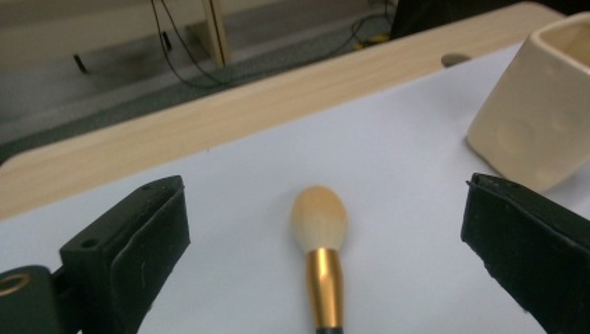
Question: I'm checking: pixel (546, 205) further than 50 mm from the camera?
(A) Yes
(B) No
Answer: A

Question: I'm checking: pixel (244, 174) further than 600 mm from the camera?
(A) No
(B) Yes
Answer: A

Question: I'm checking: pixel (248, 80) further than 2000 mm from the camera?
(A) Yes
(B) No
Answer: B

